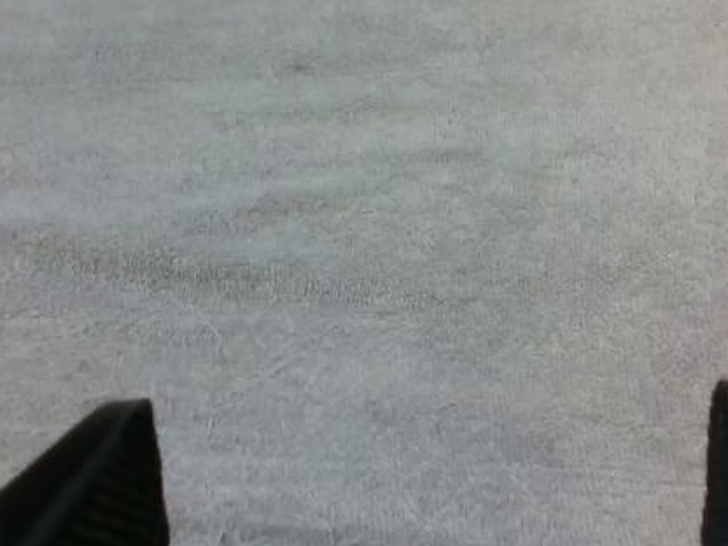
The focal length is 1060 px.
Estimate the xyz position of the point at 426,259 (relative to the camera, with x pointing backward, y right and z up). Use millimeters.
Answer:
(-444, 26, 5)

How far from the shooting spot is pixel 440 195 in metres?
0.47

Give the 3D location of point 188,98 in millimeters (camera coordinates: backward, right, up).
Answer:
(-536, -89, 88)

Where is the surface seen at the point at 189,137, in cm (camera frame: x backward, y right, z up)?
(-51.6, -8.4, 6.6)

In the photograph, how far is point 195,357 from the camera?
0.42 meters

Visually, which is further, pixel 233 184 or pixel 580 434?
pixel 233 184

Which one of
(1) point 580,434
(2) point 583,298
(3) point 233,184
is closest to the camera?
(1) point 580,434

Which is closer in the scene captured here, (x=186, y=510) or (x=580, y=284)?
(x=186, y=510)

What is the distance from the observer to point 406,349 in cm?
41.4

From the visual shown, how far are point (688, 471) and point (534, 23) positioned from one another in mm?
264

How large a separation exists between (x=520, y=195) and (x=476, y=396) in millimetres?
107

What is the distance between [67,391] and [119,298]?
0.05 metres

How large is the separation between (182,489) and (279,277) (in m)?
0.10

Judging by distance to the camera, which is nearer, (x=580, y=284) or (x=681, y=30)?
(x=580, y=284)

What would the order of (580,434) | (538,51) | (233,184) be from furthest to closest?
(538,51), (233,184), (580,434)

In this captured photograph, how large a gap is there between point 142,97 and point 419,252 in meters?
0.18

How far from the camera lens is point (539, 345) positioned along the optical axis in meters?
0.41

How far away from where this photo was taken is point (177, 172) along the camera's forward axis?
1.641 ft

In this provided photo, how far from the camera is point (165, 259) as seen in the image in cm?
46.3

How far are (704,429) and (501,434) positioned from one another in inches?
2.76

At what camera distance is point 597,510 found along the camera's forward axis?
359mm

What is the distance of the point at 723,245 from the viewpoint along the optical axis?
428 mm

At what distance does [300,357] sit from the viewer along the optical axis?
1.370 ft
